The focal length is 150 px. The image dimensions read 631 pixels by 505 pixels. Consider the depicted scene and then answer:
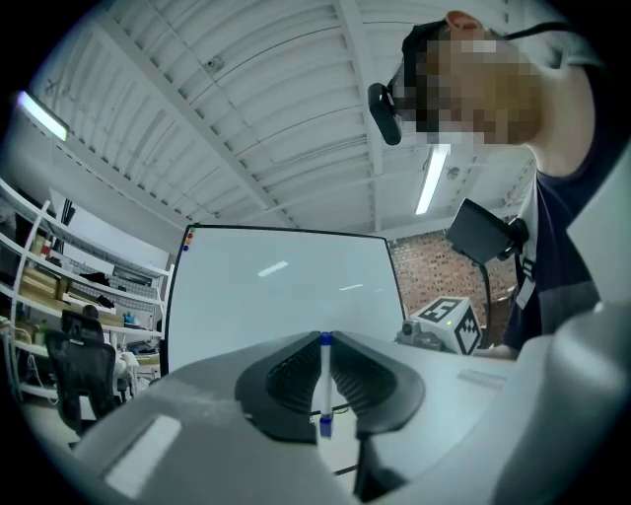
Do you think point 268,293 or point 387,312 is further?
point 387,312

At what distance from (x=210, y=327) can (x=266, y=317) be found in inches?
9.57

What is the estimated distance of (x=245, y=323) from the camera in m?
0.540

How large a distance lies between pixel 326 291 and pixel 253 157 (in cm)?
162.9

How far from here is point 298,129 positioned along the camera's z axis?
1169 millimetres

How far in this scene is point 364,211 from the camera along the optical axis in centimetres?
241.6

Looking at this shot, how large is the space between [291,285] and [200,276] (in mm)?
417

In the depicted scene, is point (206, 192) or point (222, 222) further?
point (222, 222)

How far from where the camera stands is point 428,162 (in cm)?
111.5

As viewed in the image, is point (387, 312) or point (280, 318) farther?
point (387, 312)

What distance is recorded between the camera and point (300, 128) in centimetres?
116.4

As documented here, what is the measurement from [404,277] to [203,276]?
2.516 m

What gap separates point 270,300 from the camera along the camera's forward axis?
23.78 inches

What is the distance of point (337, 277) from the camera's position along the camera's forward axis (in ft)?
2.373

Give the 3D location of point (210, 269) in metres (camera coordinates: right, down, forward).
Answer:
(-0.488, 0.061, 0.582)

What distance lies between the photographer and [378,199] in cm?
187.6

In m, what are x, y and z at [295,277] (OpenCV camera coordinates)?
(-0.107, 0.098, 0.672)
